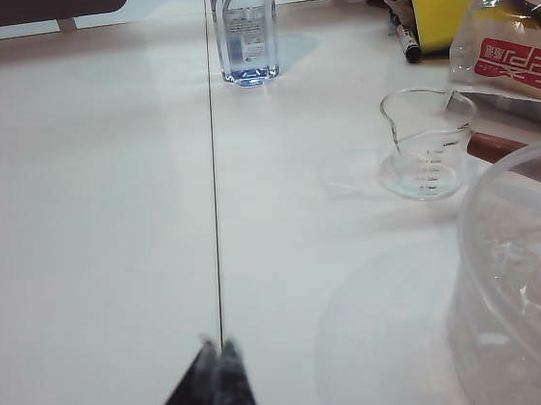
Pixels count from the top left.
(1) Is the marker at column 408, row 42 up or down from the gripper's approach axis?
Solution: down
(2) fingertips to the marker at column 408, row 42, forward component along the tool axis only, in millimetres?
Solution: 416
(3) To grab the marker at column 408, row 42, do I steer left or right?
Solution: right
